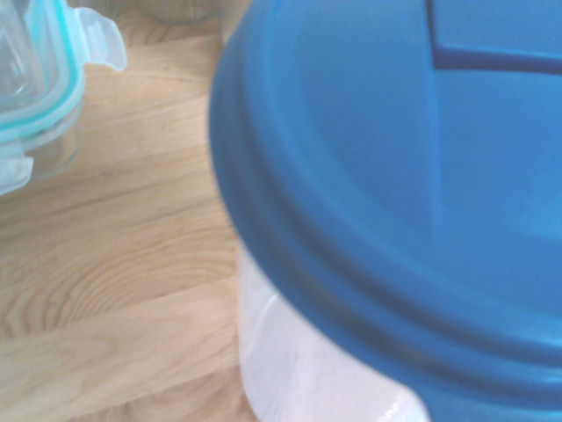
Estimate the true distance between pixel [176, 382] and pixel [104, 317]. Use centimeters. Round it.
5 centimeters

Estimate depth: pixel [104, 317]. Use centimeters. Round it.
30 centimeters

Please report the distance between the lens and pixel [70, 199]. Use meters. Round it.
0.33 meters

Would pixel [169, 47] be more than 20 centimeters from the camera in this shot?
yes

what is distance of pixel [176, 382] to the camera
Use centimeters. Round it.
29 centimeters

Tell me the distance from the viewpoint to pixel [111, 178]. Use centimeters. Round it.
35 centimeters

